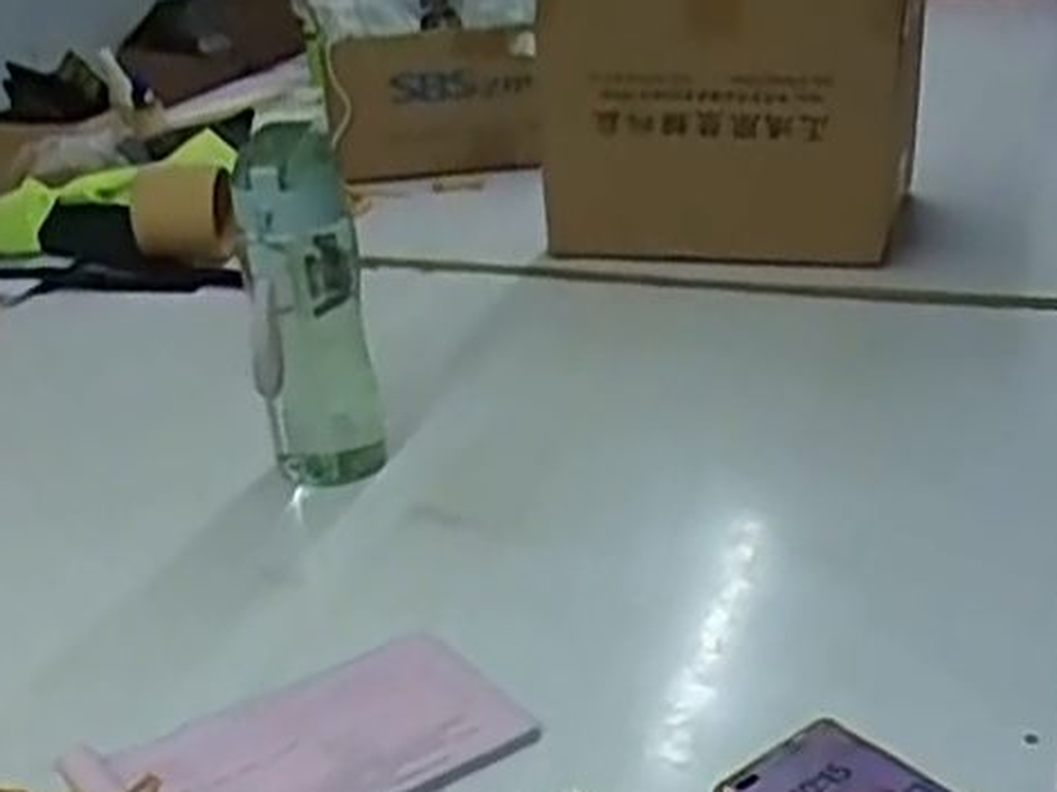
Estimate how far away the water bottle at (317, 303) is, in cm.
83.0
